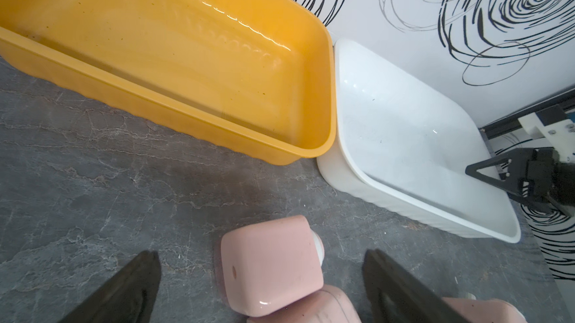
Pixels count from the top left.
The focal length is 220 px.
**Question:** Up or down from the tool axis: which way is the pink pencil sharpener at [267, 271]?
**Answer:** For pointing at the pink pencil sharpener at [267, 271], the required vertical shift in the tool frame is down.

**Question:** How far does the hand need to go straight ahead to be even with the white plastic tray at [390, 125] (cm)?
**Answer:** Still 32.9 cm.

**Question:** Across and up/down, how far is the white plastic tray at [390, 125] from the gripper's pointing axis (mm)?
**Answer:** In the tool frame, pointing the fingers straight at the white plastic tray at [390, 125] calls for a shift of 256 mm to the right and 94 mm down.

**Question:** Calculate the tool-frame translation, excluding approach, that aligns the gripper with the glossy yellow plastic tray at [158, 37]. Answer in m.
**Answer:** The alignment correction needed for the glossy yellow plastic tray at [158, 37] in gripper coordinates is 0.133 m to the left and 0.063 m up.

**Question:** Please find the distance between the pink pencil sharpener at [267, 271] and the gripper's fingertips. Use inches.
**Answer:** Looks like 2.7 in.

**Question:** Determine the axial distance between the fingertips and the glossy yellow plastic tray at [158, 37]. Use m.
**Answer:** The glossy yellow plastic tray at [158, 37]: 0.248 m.

